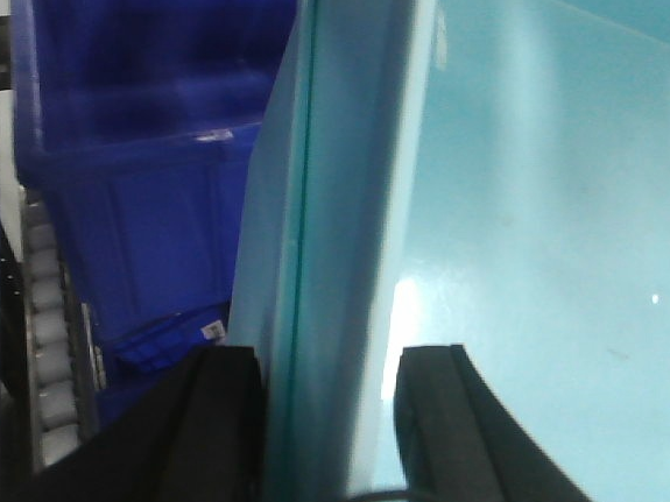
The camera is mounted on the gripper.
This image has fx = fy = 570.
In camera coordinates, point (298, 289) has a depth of 5.0 inches.
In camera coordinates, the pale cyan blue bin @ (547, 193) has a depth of 8.6 inches.
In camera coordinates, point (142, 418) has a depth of 3.3 inches.
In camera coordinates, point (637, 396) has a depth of 8.7 inches.
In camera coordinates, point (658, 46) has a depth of 9.8 inches.
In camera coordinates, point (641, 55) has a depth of 9.6 inches.
